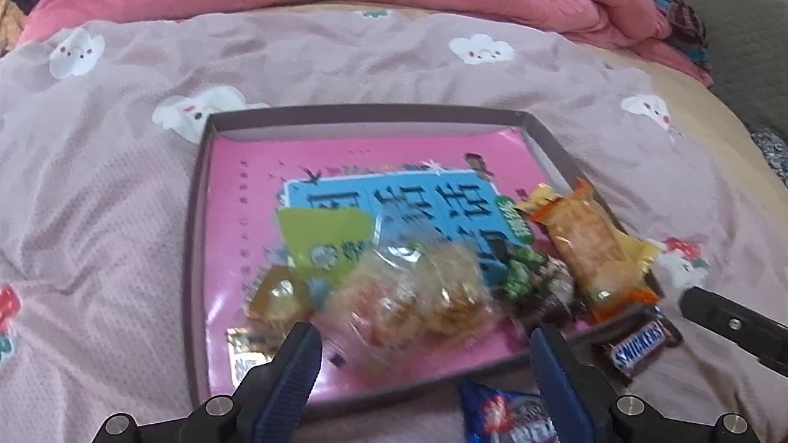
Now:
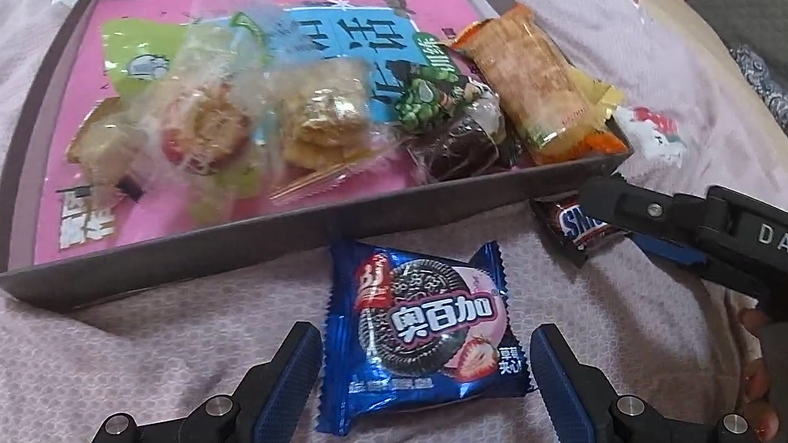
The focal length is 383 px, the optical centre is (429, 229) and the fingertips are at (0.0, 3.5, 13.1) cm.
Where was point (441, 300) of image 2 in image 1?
[540, 422]
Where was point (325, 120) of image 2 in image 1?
[460, 303]
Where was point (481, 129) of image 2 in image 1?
[561, 303]
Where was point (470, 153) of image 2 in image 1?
[554, 321]
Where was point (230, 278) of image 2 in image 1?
[392, 411]
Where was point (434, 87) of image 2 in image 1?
[527, 269]
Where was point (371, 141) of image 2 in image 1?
[487, 314]
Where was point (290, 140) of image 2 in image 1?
[434, 316]
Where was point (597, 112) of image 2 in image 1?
[637, 270]
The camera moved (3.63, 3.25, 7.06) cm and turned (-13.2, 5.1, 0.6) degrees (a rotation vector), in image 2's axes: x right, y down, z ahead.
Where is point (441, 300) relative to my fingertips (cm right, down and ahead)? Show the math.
In image 1: (540, 422)
Lens distortion: too large to triangulate
Estimated depth ≈ 12.2 cm
Right of the camera = (x - centre x) * depth / focal length = (441 - 429) * 12.2 / 383 = 0.4 cm
Down from the camera = (y - centre y) * depth / focal length = (300 - 229) * 12.2 / 383 = 2.3 cm
Offset = (right, down, depth) - fingertips = (0.4, 2.3, 12.2) - (0.0, 3.5, 13.1) = (0.4, -1.2, -0.9) cm
If I closed now, would that point be between the fingertips? maybe
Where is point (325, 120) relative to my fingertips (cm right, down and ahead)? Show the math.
In image 1: (460, 303)
Lens distortion: small
With the camera's turn undone = (460, 303) rotated by (13.2, -5.1, -0.6) degrees = (426, 214)
Disparity in x = 426 - 325 = 101 px
Pixels from centre = 426 - 429 = -3 px
Depth = (focal length * move right - pixels from centre * move ahead) / disparity = (383 * 3.63 - (-3) * 7.06) / 101 = (1390.29 - (-21.18)) / 101 = 1411.47 / 101 = 14.0 cm
Right of the camera ≈ -4.0 cm
Down from the camera ≈ -4.2 cm
Offset = (right, down, depth) - fingertips = (-4.0, -4.2, 14.0) - (0.0, 3.5, 13.1) = (-4.0, -7.7, 0.9) cm
If I closed now, would that point be between the fingertips? no
